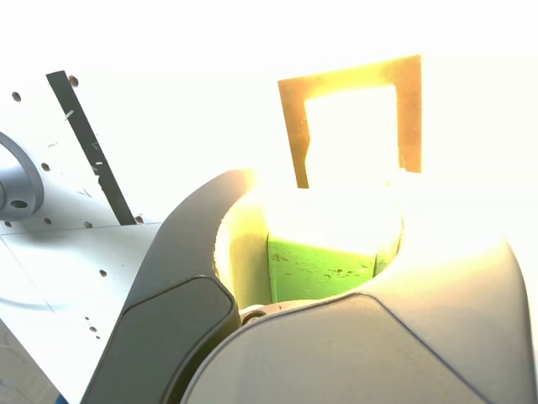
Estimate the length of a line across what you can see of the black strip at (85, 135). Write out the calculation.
True span ≈ 14.8 cm
Edge pixels: (54, 72), (129, 224)
Span in the image = √((129 − 54)² + (224 − 72)²) = 169 px
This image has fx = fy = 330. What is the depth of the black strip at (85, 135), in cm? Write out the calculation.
Depth = focal length × true span ÷ span in the image = 330 × 14.8 ÷ 169 = 28.9 cm
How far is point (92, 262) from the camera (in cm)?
37.4
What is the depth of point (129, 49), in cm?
24.6
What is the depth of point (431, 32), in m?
0.203
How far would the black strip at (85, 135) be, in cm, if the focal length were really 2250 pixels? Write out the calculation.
Depth = focal length × true span ÷ span in the image = 2250 × 14.8 ÷ 169 = 197.0 cm
